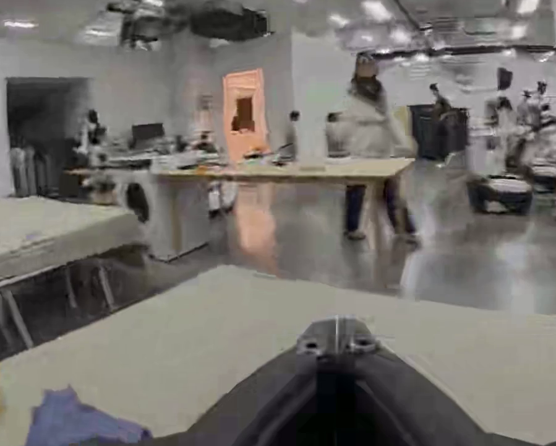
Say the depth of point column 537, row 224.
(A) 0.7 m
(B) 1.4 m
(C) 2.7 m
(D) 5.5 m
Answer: (C) 2.7 m
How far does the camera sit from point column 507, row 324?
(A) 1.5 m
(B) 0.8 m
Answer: (B) 0.8 m
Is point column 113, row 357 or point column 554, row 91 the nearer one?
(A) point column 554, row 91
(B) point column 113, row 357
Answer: (B) point column 113, row 357
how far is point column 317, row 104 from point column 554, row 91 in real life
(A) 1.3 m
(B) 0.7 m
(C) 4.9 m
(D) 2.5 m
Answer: (C) 4.9 m
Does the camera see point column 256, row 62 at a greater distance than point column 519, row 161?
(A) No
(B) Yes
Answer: (B) Yes
